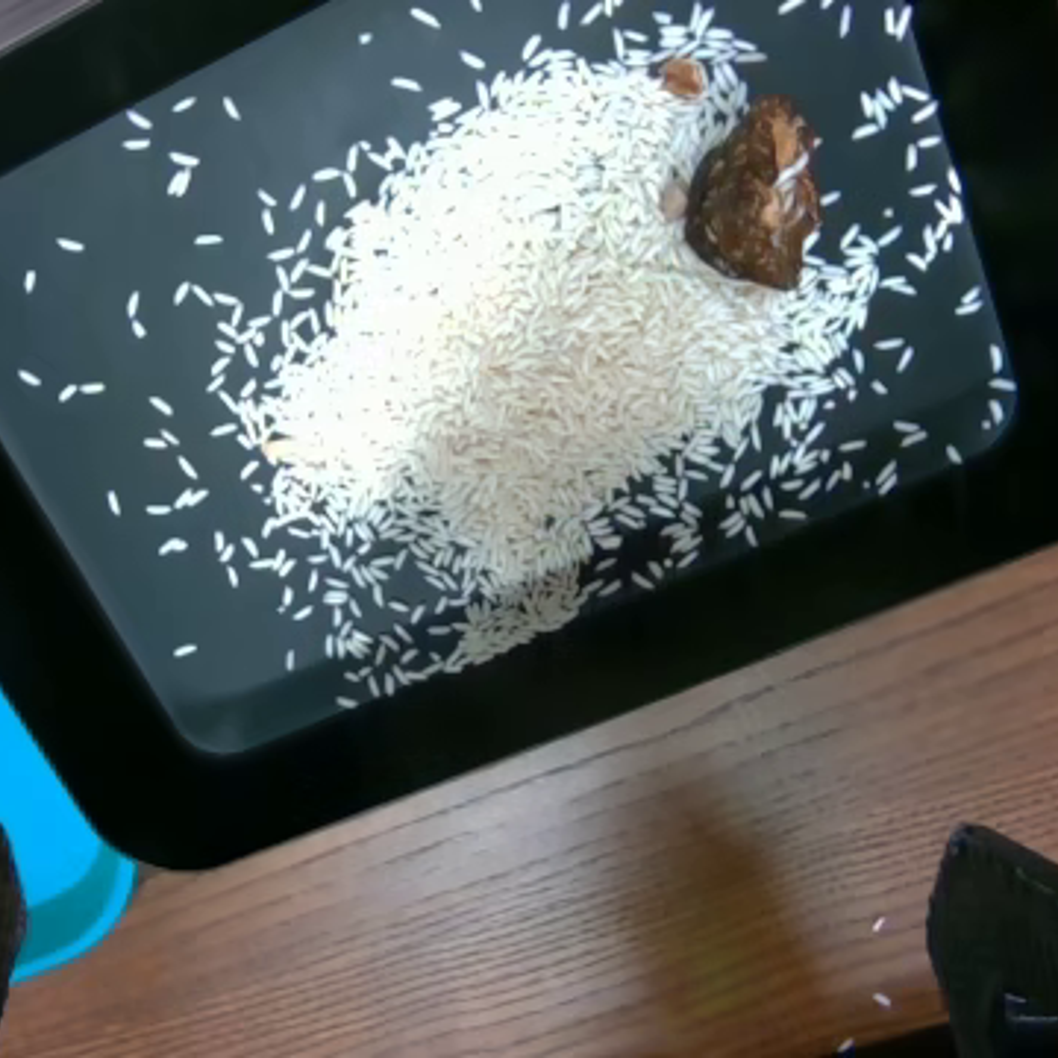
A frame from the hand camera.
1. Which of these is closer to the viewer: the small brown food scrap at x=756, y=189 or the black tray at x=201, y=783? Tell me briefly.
The small brown food scrap.
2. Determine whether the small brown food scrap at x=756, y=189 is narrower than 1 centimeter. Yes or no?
No.
